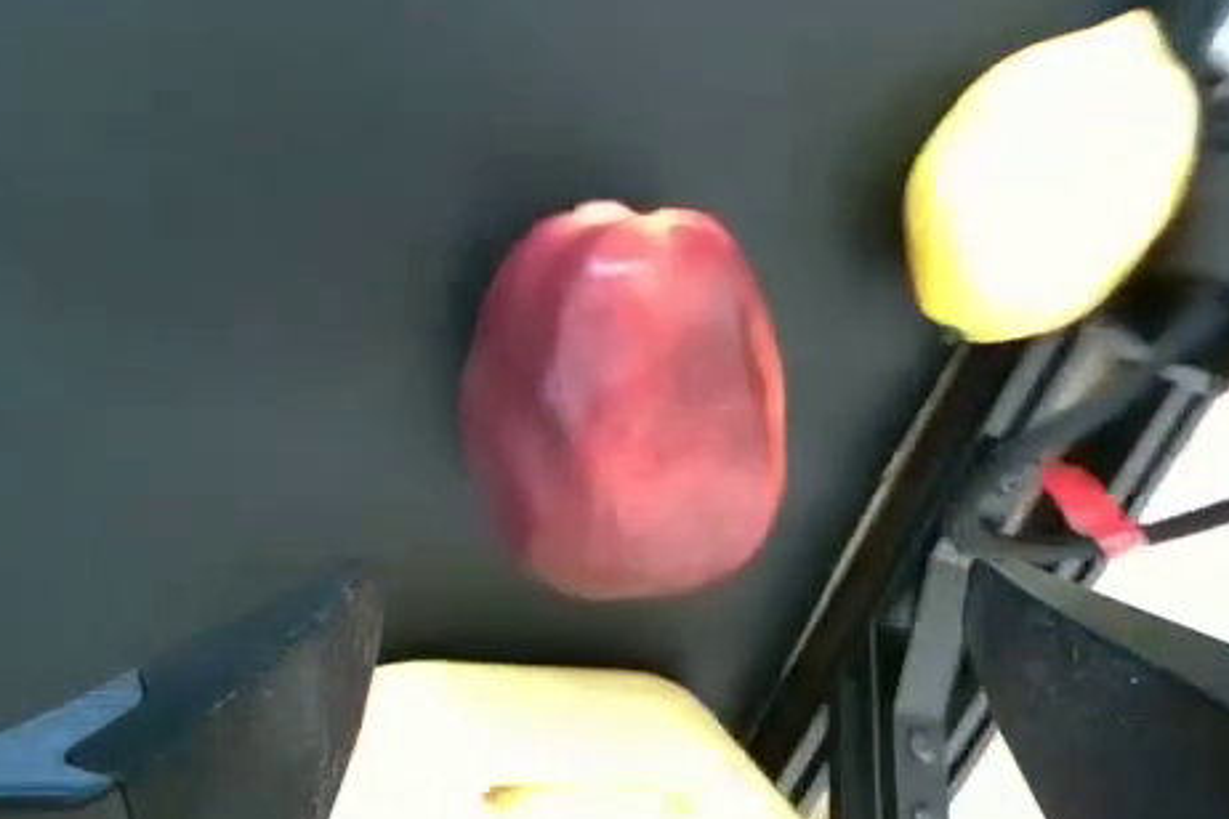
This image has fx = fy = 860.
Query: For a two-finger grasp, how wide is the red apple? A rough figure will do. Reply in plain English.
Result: That'd be about 65 mm.
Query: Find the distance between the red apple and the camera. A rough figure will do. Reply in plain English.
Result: About 154 mm.
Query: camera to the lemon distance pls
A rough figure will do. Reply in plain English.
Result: That's 176 mm.
